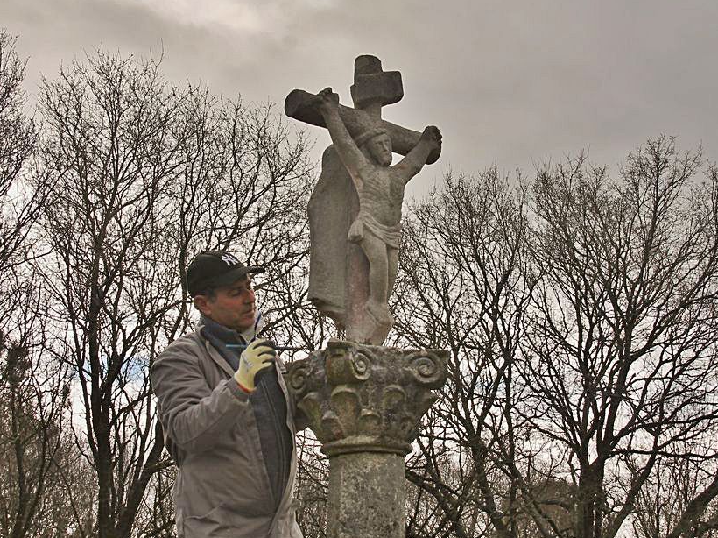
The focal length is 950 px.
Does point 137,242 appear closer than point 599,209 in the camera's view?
Yes

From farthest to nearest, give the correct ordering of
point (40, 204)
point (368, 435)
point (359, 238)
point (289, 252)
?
point (289, 252) → point (40, 204) → point (359, 238) → point (368, 435)

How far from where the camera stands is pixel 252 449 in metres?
3.67

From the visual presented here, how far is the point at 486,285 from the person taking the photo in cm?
1952

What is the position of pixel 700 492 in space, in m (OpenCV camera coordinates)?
(6.20, 4.06, 17.27)

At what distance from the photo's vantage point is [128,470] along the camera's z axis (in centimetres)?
1374

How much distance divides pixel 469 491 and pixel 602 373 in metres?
3.48

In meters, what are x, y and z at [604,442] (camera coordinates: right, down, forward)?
(4.55, 3.22, 17.63)

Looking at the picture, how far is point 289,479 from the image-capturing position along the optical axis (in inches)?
148

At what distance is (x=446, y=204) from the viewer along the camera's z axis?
66.5 feet

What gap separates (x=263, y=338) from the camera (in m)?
3.74

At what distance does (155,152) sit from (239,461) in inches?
475

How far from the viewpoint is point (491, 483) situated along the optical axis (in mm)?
18536

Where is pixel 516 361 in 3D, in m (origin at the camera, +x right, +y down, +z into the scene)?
(3.03, 1.78, 18.34)

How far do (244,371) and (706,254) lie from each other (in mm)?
16433

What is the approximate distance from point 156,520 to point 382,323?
10475 mm

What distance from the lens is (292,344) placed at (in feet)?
53.4

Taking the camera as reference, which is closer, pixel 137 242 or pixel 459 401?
pixel 137 242

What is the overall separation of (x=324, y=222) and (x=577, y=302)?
12883 millimetres

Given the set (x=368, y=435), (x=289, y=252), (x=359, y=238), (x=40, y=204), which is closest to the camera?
(x=368, y=435)

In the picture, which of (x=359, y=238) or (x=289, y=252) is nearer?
(x=359, y=238)

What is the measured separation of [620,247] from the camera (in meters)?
18.6

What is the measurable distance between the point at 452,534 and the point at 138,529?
673 centimetres
